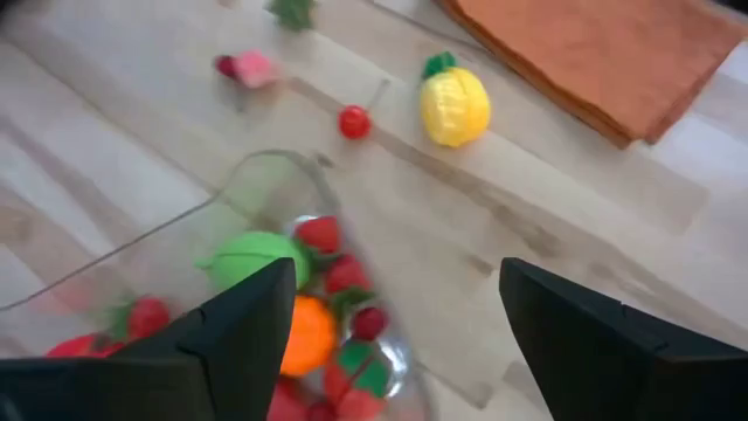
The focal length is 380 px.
[request] Distance and direction, both horizontal and vertical, from the gripper's aim to the small strawberry @ (369, 321) (centimeters)? A rough figure will do.
[reply] Left: 1 centimetre, down: 10 centimetres.
[request] How far apart sideways are the gripper tips and the orange cloth @ (622, 57), and in what direction (centimeters)? A rough figure will do.
[reply] Right: 18 centimetres.
[request] What about the red strawberry @ (318, 232), within 8 centimetres of the jaw tips? Return a boolean.
[reply] False
[request] What's the camera depth reading for the orange cloth @ (622, 57) (centimeters)? A rough figure will do.
[reply] Around 29 centimetres.
[request] Give the up/down error between the gripper's forward axis and the yellow toy pineapple, measured in the wrist camera view. (Unit: centimeters) A rough figure will do.
[reply] Up: 3 centimetres.
[request] on the wrist cam picture how far up or down is the orange cloth @ (622, 57) from where the fingers aim
(Unit: centimeters) A rough figure will do.
[reply] Up: 6 centimetres.
[request] The yellow toy pineapple sideways from the fingers: how far (centimeters)? A rough figure will do.
[reply] Right: 5 centimetres.
